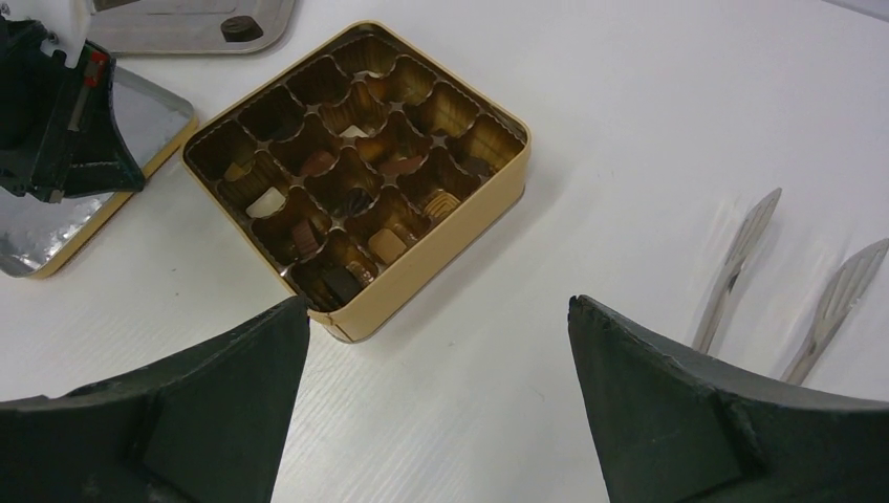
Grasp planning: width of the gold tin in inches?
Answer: 7.0 inches.
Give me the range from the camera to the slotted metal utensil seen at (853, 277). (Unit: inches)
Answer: 11.5 inches.
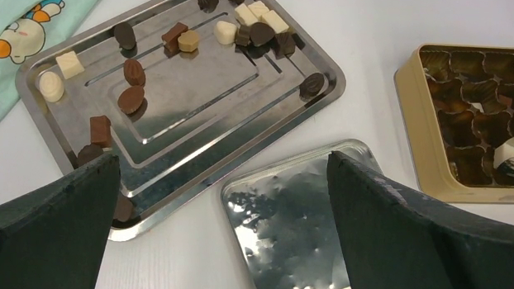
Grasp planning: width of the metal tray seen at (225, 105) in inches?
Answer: 13.6 inches.
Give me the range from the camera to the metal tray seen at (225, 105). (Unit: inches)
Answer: 17.2 inches.
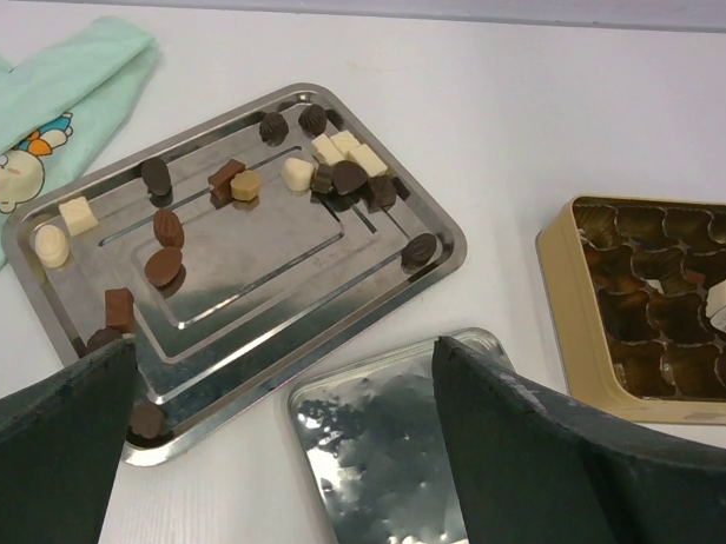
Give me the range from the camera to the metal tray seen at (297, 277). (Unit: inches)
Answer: 17.3 inches.
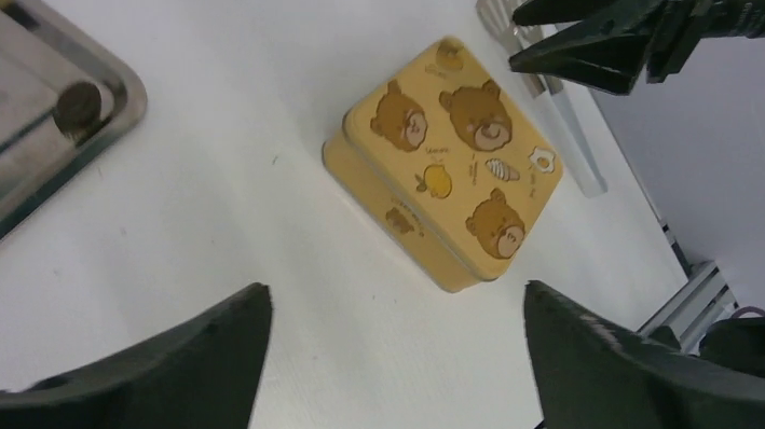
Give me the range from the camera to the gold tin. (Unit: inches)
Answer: 15.5 inches.
